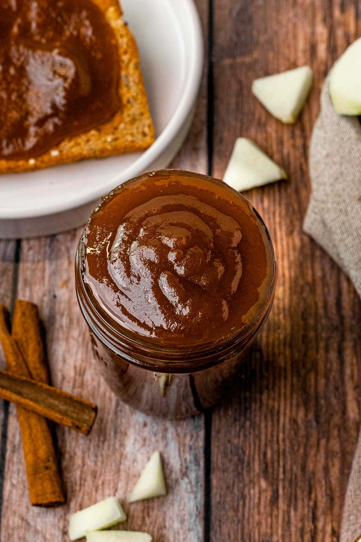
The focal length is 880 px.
Query: Measure longest side of the glass mason jar @ (175, 363).
[a] 9.1cm
[b] 15.7cm
Result: a
Query: How wide do my fingers need to spread to hold the cinnamon stick @ (29, 339)?
Result: 1.1cm
Query: Test: the jar rim @ (161, 351) width greater than 11cm?
[a] No
[b] Yes
Result: a
Query: i wonder if the apple chunk @ (250, 167) is wider than 1cm
[a] Yes
[b] No
Result: a
Query: Edge to edge, how wide is the apple butter in jar @ (173, 289)?
[a] 4.0cm
[b] 21.7cm
[c] 12.3cm
[d] 7.0cm
Result: d
Query: Tell me: the cinnamon stick @ (29, 339) or the jar rim @ (161, 351), which is nearer the camera?
[a] the jar rim
[b] the cinnamon stick
Result: a
